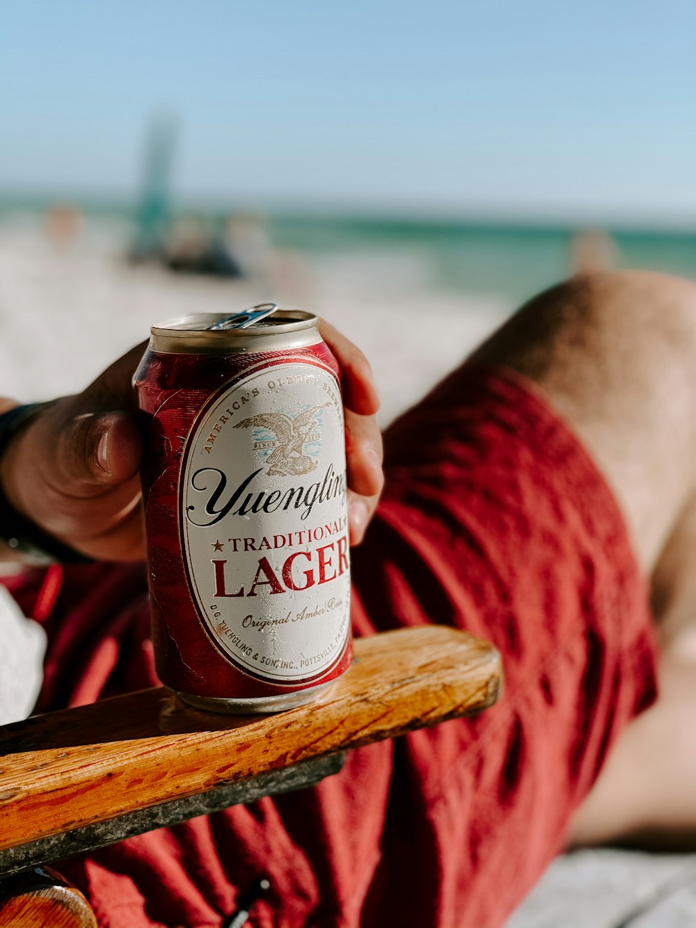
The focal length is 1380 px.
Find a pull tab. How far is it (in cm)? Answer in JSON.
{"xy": [245, 317], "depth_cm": 43.7}
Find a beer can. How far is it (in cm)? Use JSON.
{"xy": [246, 510], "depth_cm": 41.4}
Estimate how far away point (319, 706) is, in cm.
44.1
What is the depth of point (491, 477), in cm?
60.9
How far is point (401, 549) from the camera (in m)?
0.570
